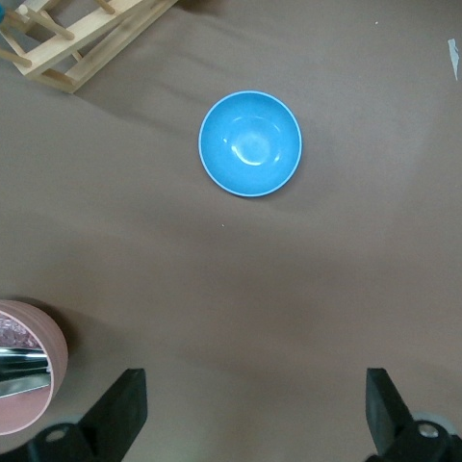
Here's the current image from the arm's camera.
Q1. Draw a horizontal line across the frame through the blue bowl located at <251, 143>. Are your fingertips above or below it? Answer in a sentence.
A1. The fingertips appear below the blue bowl located at <251, 143> in the frame.

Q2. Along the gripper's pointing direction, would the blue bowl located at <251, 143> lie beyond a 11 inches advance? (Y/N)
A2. Y.

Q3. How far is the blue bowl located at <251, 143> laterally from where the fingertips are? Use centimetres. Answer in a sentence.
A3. Measured left/right from the fingertips, the blue bowl located at <251, 143> sits 3.1 centimetres left.

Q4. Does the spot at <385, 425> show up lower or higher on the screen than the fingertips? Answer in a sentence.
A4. The spot at <385, 425> is lower in the picture.

